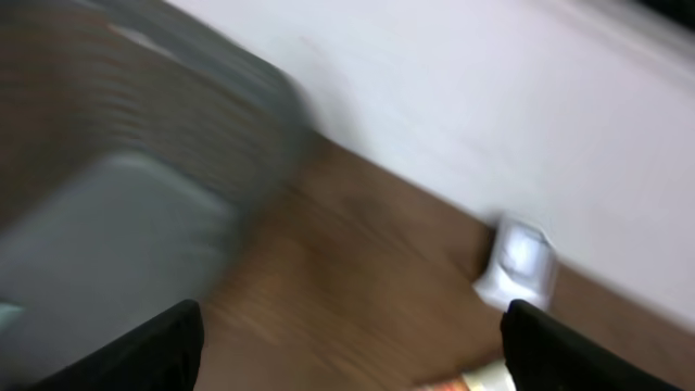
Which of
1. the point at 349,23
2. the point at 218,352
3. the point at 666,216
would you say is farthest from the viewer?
the point at 666,216

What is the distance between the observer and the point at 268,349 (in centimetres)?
46.0

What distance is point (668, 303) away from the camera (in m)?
0.666

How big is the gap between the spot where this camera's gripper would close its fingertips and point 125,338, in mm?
51

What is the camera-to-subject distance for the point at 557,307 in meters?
0.622

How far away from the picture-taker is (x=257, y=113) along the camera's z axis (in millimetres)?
335

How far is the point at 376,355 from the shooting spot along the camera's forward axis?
1.621 ft

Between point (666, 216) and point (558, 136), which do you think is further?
point (666, 216)

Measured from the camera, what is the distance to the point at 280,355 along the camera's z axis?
1.510ft

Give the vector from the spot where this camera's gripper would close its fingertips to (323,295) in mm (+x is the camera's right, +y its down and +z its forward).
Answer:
(-38, 111, 419)

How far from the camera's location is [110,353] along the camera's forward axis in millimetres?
65

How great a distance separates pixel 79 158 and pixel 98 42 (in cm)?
16.3

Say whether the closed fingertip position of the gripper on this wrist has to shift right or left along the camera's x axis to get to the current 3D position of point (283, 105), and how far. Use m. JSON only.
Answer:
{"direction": "left", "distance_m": 0.056}

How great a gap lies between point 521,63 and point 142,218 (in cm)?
52.0

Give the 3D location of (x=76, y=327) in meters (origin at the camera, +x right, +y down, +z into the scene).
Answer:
(-0.302, 0.145, 0.385)

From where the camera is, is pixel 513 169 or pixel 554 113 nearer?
pixel 554 113

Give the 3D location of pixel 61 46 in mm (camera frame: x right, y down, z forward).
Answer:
(-290, -151, 350)

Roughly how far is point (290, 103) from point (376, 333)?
35.8 centimetres

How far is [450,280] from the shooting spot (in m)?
0.585

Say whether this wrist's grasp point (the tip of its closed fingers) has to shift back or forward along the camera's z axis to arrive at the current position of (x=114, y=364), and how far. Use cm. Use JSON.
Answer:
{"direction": "back", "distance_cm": 3.3}

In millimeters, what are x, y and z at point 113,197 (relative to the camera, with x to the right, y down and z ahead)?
(-312, 1, 460)

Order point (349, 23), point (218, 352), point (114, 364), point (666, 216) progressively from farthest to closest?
point (666, 216)
point (349, 23)
point (218, 352)
point (114, 364)

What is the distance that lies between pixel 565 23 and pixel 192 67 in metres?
0.398

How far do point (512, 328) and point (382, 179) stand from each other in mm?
560

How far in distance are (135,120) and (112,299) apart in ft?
0.720

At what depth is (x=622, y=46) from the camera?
15.12 inches
